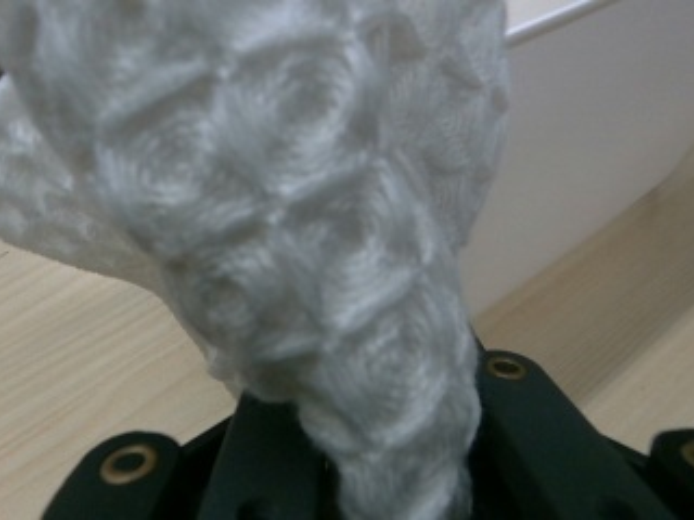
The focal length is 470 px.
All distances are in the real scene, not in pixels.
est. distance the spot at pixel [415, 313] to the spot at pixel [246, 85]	34mm
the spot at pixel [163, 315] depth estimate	235mm
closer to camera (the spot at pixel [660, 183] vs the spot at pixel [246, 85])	The spot at pixel [246, 85]
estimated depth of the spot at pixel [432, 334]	62mm
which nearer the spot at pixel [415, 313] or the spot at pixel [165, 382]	The spot at pixel [415, 313]
